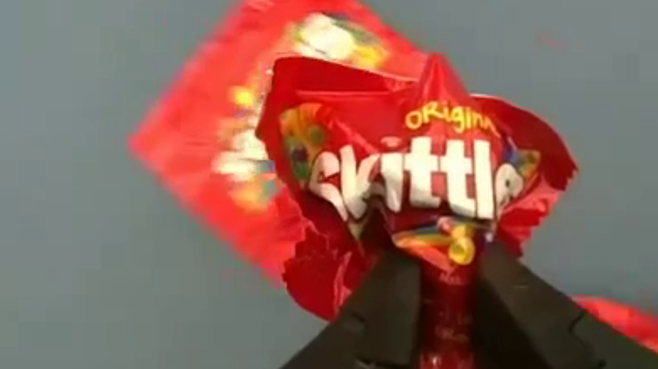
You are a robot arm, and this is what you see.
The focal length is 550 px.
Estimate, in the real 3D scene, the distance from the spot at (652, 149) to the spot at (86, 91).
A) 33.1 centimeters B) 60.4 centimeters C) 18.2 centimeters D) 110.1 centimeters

C

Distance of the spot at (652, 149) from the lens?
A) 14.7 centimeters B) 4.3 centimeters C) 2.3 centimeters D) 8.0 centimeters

A

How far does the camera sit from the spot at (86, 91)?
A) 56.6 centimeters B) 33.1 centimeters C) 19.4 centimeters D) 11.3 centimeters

C

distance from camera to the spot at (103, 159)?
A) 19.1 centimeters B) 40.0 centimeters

A

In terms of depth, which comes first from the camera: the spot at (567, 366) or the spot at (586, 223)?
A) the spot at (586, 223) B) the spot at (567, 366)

B

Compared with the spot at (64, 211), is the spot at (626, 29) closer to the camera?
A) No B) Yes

B

